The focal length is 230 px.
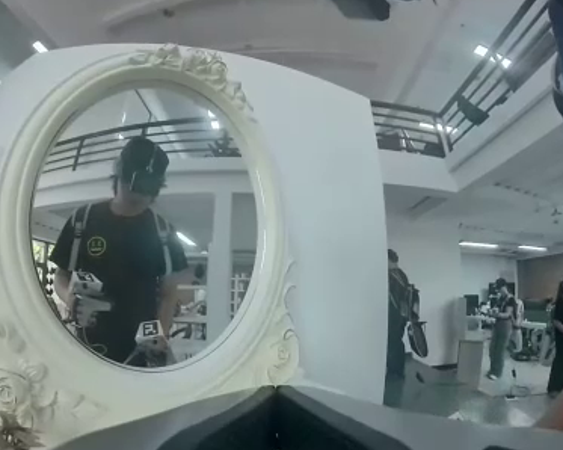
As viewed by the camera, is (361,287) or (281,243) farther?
(361,287)

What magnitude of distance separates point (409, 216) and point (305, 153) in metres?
3.99

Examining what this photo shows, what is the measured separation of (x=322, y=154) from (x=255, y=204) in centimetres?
58.6

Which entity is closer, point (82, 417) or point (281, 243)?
point (82, 417)

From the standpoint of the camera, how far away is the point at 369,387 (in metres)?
0.78

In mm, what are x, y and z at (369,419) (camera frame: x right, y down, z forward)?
(32, 64, 57)

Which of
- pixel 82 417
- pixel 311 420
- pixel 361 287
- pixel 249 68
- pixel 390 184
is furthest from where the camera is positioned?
pixel 390 184

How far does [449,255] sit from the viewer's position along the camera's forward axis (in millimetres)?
4172

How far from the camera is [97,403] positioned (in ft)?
0.70

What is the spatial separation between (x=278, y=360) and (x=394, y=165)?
134.42 inches

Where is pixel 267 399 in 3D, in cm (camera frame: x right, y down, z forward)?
(-0.5, 7.5, 8.0)

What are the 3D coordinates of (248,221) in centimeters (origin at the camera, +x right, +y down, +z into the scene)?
(-8.7, -1.1, 60.2)

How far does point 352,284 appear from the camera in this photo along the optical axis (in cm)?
90.6

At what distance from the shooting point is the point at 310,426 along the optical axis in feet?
0.21

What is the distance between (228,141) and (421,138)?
4.21 metres

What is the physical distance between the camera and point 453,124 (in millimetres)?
3503

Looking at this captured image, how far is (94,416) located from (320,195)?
39.47 inches

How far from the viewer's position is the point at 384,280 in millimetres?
954

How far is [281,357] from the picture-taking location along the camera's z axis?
0.49 m

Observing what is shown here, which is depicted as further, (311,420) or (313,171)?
(313,171)

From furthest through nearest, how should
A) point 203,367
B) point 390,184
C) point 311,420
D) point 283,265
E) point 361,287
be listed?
point 390,184, point 361,287, point 283,265, point 203,367, point 311,420

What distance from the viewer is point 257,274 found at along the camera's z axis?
537 millimetres

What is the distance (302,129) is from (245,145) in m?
0.58
